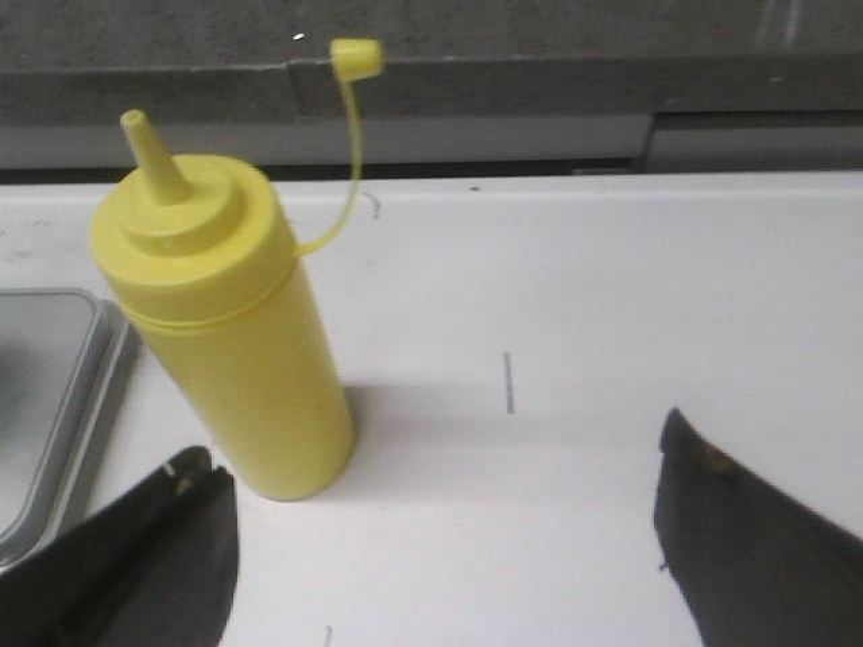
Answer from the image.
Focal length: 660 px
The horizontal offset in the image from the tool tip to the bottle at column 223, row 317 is 2.7 inches left.
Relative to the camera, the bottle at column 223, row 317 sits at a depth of 8.3 inches.
